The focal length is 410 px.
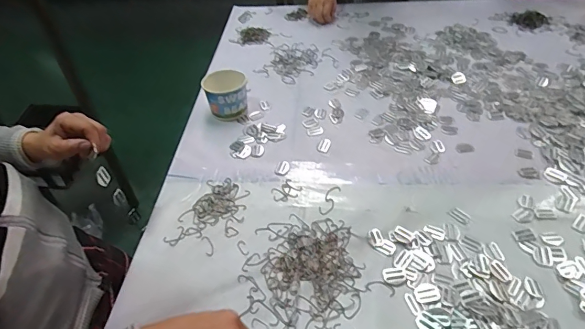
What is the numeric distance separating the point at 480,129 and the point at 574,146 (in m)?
0.166

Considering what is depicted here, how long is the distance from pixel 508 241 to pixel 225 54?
33.93 inches

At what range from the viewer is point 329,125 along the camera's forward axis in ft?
2.847

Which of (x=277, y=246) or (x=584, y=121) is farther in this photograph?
(x=584, y=121)

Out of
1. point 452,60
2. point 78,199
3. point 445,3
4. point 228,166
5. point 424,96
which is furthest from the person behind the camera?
point 78,199

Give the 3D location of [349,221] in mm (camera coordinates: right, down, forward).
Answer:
(94, 94, 672)

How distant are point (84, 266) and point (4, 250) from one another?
0.501ft

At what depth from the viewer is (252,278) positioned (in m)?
0.601

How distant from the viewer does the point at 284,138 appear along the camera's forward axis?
0.847m

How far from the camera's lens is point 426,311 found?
0.548 metres

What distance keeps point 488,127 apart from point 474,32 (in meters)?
0.442

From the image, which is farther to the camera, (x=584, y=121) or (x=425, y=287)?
(x=584, y=121)

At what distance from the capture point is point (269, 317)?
557 mm

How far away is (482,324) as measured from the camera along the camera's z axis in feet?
1.717

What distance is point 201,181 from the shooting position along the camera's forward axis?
2.484 ft

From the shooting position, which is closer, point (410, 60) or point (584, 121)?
point (584, 121)

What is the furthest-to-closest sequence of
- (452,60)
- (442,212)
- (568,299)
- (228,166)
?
(452,60) > (228,166) > (442,212) > (568,299)

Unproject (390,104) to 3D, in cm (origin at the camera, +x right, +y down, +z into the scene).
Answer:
(21.9, -13.4, 90.8)

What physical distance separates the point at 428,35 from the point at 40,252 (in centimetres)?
104.2

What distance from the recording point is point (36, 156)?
632 mm

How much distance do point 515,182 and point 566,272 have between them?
0.592 ft

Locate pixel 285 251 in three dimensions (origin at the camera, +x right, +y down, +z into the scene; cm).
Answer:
(-1.0, 13.5, 63.4)

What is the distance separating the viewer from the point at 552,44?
106.5 cm
